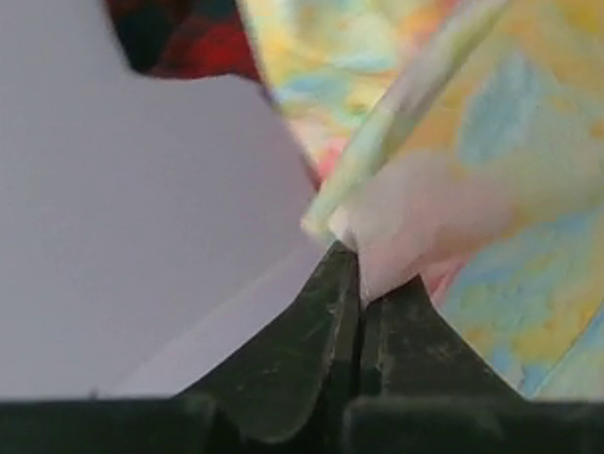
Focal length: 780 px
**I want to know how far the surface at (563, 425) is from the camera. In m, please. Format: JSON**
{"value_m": 0.032}

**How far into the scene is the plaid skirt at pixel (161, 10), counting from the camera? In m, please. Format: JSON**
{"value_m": 0.403}

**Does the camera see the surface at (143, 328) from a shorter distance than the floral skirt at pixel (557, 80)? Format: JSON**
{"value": false}

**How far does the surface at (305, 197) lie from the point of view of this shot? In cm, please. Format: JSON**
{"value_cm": 59.6}

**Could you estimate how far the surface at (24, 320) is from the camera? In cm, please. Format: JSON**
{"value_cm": 48.4}

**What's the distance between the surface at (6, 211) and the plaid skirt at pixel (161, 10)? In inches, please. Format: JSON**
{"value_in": 5.2}

